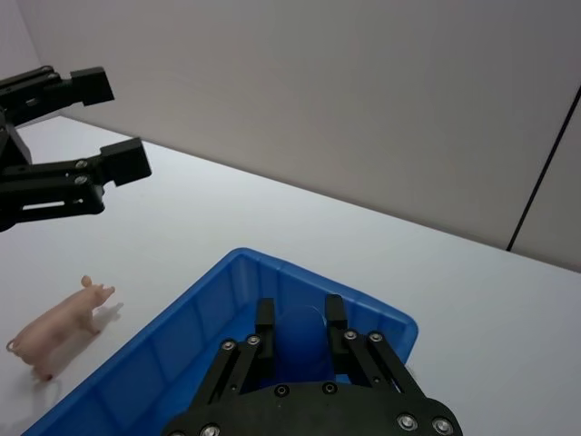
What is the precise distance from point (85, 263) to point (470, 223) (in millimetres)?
491

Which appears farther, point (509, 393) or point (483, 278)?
point (483, 278)

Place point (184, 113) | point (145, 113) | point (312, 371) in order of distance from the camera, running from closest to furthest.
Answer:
point (312, 371) < point (184, 113) < point (145, 113)

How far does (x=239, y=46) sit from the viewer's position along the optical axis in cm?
50.9

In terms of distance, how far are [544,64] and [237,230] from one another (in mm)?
386

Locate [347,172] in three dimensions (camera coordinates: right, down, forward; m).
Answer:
(0.085, -0.068, 0.522)

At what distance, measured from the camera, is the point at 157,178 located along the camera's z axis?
60.6cm

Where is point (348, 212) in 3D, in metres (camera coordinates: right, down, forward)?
(0.086, -0.009, 0.517)

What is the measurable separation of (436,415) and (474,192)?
0.40 m

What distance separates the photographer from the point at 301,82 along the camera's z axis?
0.49m

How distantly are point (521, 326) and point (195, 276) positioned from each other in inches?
13.80

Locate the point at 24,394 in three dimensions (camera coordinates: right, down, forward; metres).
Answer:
(-0.231, 0.154, 0.310)

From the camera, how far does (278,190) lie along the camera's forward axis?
568 mm

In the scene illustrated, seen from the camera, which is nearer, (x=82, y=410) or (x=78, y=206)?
(x=78, y=206)

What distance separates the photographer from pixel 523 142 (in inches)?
15.07

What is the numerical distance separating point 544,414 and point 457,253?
19.3cm

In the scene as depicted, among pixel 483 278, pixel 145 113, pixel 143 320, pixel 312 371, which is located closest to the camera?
pixel 312 371

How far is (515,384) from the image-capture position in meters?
0.30

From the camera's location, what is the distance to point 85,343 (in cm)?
35.0

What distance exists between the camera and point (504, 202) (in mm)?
425

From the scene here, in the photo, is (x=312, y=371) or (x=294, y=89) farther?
(x=294, y=89)

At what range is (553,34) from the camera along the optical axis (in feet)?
1.07

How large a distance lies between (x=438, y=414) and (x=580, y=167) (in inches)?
15.23
